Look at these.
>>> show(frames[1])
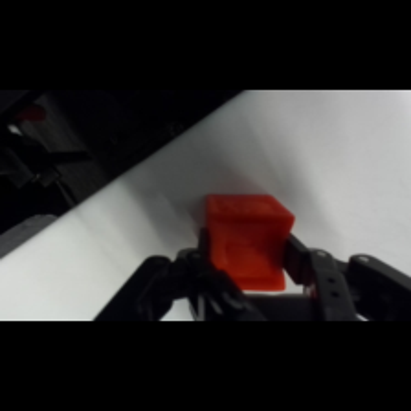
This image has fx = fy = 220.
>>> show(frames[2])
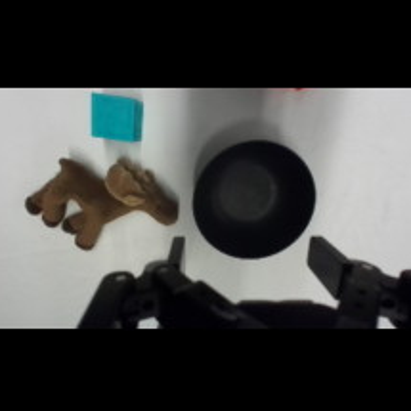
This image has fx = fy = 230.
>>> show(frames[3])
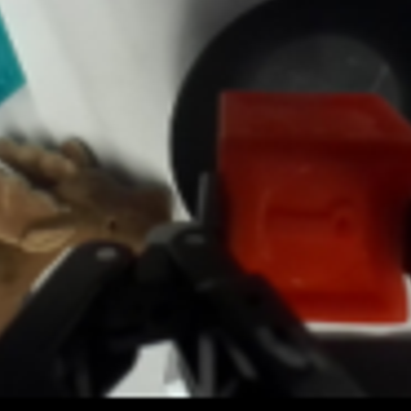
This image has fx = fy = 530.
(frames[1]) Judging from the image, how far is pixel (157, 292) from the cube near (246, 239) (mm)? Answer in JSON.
{"answer_mm": 66}
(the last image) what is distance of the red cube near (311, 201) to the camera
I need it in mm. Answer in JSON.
{"answer_mm": 142}
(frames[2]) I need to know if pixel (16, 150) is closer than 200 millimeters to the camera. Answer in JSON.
{"answer": false}
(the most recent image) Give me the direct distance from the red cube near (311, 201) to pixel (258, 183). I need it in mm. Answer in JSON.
{"answer_mm": 15}
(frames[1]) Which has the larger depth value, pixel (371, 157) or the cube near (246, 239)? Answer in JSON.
{"answer": "pixel (371, 157)"}
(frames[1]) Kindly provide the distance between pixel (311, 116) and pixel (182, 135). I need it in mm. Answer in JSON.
{"answer_mm": 99}
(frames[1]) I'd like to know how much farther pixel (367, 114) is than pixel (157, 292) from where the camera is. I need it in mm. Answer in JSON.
{"answer_mm": 69}
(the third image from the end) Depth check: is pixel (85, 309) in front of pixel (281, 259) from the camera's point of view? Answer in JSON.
{"answer": false}
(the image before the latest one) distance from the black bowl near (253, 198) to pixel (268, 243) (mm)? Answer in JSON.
{"answer_mm": 79}
